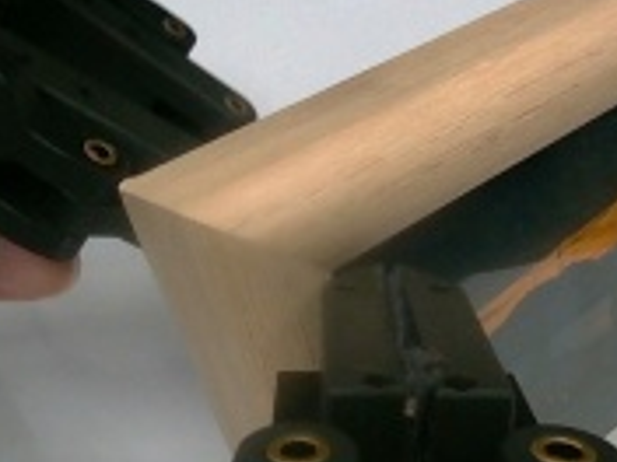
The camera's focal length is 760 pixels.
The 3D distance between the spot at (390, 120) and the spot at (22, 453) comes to 6.4 inches.
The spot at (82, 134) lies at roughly 4.6 inches from the camera.
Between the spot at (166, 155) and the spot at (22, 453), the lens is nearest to the spot at (166, 155).
